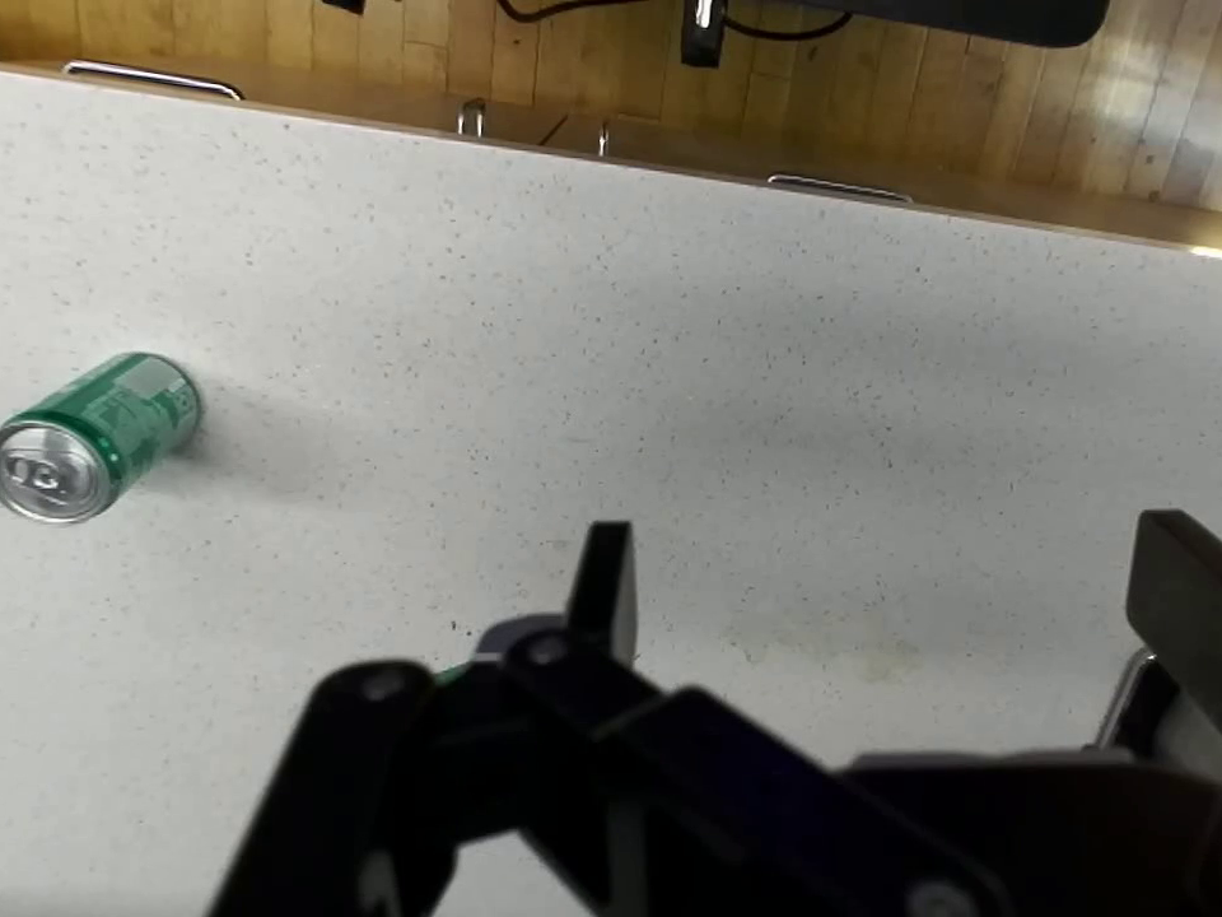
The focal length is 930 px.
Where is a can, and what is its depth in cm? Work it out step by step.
Location: (96, 434)
Edges: (63, 387), (125, 492)
Span in the image = sqrt((125 - 63)^2 + (492 - 387)^2) = 122 px
Actual span: about 6.1 cm
Distance from the camera = focal length * actual span / span in the image = 930 * 6.1 / 122 = 46.5 cm
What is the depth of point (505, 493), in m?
0.56
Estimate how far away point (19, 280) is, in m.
0.49
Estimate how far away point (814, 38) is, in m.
1.23
